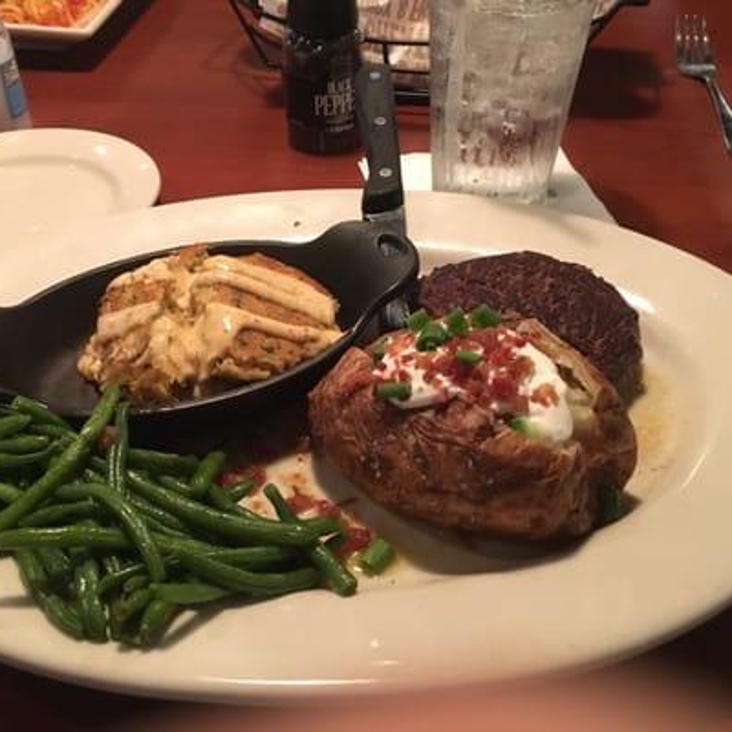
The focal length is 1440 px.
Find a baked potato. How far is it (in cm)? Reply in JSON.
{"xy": [478, 438], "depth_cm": 48.6}
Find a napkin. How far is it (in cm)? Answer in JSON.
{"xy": [559, 185], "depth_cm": 70.8}
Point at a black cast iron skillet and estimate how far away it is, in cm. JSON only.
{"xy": [74, 302], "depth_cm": 59.2}
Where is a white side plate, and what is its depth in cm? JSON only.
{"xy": [2, 196], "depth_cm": 73.3}
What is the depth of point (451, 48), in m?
0.663
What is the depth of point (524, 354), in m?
0.499
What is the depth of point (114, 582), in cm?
48.0
